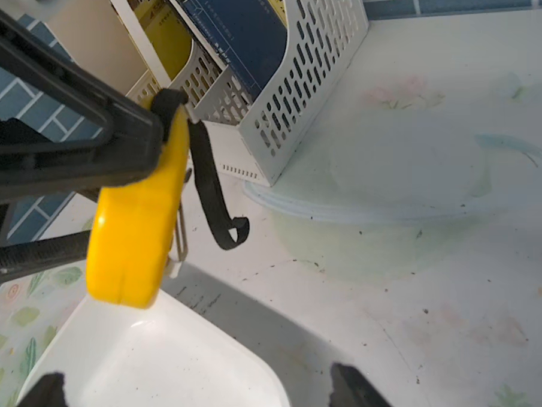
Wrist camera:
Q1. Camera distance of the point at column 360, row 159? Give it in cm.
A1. 45.1 centimetres.

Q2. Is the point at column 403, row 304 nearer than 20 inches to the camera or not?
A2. Yes.

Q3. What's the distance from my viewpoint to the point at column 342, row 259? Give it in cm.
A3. 39.5 centimetres.

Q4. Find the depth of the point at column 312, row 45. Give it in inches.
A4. 18.7 inches.

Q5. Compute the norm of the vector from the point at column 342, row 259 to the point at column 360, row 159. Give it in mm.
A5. 110 millimetres.

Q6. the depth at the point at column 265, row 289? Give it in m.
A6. 0.404 metres.

